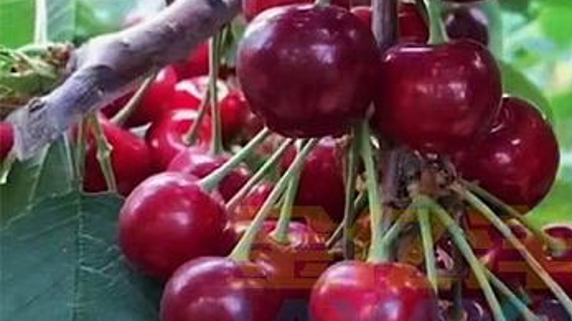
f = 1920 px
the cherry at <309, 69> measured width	2.6 centimetres.
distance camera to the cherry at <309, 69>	35.6 centimetres.
